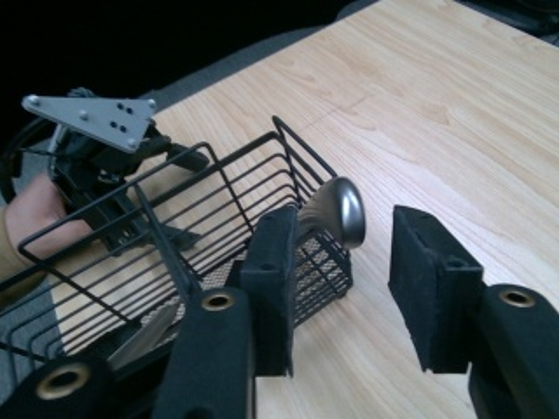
If I'm looking through this camera, how far away is the spot at <544, 28>? [centimetres] Round it. Answer: 136 cm
Of the spot at <509, 81> and the spot at <364, 377>, which sits deeper in the scene? Answer: The spot at <509, 81>
Estimate, in the real 3D scene, the distance from the spot at <509, 81> to the spot at <364, 377>. [centimetres] Round it. Answer: 36 cm
Checking: how far is the spot at <371, 173> from my camera right now? [centimetres] Round it. Answer: 37 cm
Tell me the distance from the camera to the spot at <220, 154>. [centimetres] Round it. Answer: 43 cm
